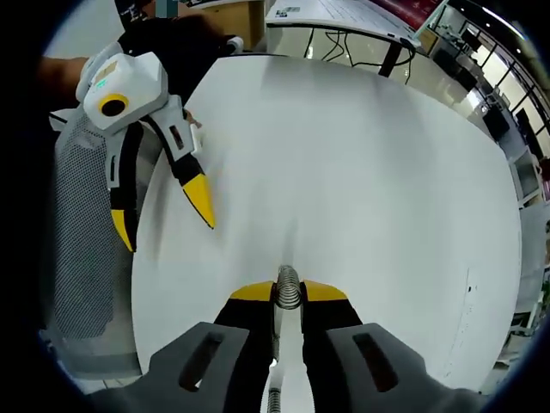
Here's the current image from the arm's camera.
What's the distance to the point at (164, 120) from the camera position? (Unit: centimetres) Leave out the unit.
13.0

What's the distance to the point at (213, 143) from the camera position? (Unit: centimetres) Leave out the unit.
24.6

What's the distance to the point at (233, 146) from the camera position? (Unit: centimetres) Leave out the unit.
24.4

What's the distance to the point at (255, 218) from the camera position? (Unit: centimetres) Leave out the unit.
21.3

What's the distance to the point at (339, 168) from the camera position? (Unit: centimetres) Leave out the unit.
23.6

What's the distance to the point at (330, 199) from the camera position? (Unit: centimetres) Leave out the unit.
22.2

